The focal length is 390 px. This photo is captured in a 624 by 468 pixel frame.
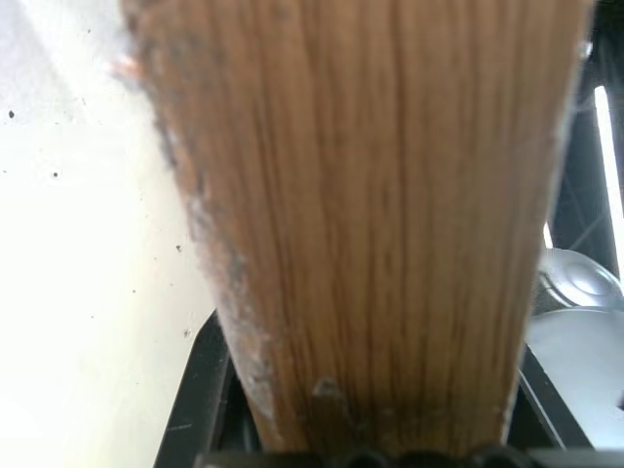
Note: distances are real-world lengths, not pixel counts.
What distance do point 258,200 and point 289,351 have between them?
26mm

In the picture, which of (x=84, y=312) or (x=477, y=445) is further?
(x=84, y=312)

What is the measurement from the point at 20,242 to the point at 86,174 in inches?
1.89

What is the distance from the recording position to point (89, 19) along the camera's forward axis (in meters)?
0.204

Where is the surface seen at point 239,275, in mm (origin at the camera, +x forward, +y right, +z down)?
(54, -10, 6)

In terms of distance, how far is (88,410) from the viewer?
0.160 m

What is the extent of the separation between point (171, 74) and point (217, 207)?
0.64 inches

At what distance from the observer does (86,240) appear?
0.176m

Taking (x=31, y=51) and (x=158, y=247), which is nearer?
(x=31, y=51)

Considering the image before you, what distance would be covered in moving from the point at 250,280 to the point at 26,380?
0.137 meters

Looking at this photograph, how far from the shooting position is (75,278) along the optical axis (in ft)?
0.547

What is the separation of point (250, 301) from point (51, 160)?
15.8cm

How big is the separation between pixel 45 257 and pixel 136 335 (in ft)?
0.196

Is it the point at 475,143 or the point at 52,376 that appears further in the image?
the point at 52,376

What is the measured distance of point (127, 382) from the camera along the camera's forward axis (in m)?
0.181

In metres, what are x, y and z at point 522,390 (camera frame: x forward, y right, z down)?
(0.068, 0.038, 0.028)

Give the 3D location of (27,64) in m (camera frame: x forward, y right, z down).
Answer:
(0.165, -0.124, -0.075)

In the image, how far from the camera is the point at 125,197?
0.669 feet

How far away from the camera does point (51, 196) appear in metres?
0.164

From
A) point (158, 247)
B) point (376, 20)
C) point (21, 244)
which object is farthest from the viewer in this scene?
point (158, 247)

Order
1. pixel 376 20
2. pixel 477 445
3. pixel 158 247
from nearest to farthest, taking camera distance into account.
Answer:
pixel 376 20, pixel 477 445, pixel 158 247

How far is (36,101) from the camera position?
0.166m

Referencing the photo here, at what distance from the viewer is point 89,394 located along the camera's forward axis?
16.2 cm
